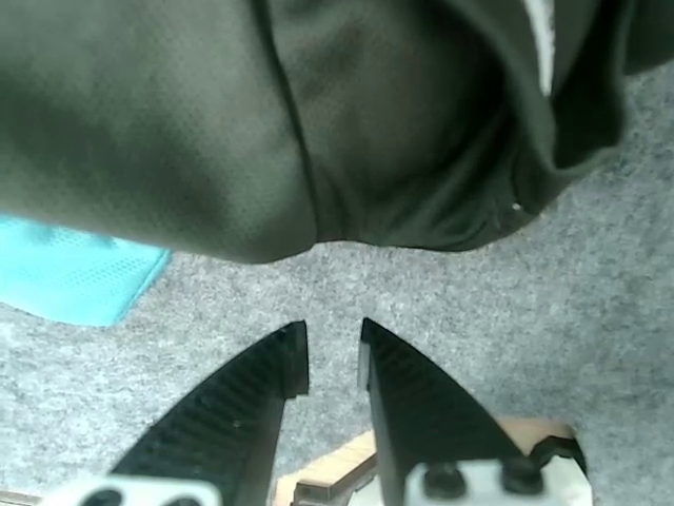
true distance the dark green shirt at column 317, row 127 to the spot at pixel column 297, row 466 = 0.157 metres.
true distance the spot at pixel column 244, row 314 to the spot at pixel column 132, row 439 = 0.077 metres.
true distance the spot at pixel column 606, row 161 to the spot at pixel column 480, row 140 = 0.024 metres.
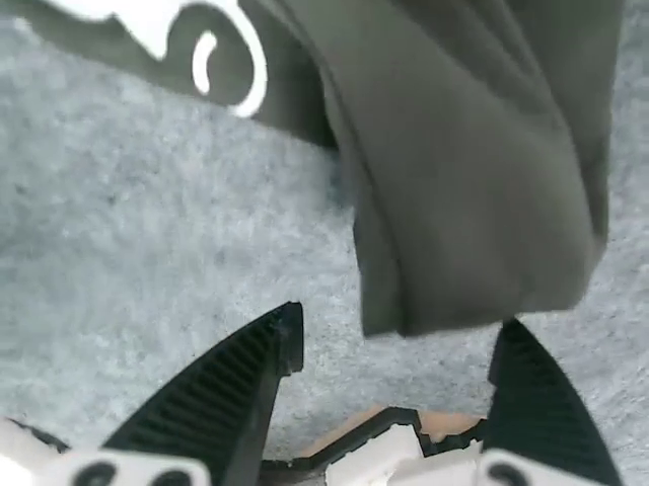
true distance the spot at pixel column 355, row 107 to the spot at pixel column 601, row 389 = 0.184 metres.
true distance the spot at pixel column 546, row 22 to the spot at pixel column 124, row 47 = 0.103 metres.
true distance the spot at pixel column 333, row 127 to the spot at pixel column 85, row 123 = 0.065 metres.
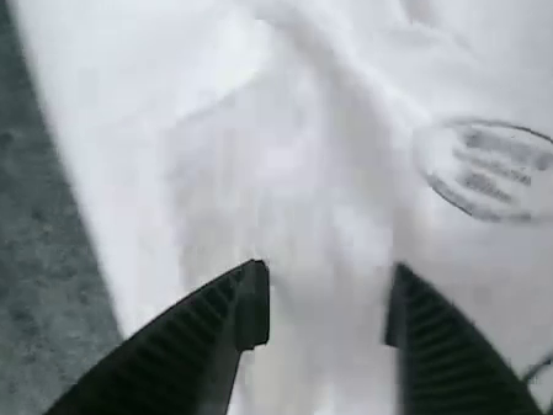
true distance the white shirt at column 185, row 102 to the spot at pixel column 234, row 9 = 0.024 metres.
true distance the spot at pixel column 145, row 349 to the spot at pixel column 141, row 145 = 0.051 metres.
true distance the spot at pixel column 177, row 111 to the spot at pixel column 123, row 254 = 0.042 metres.
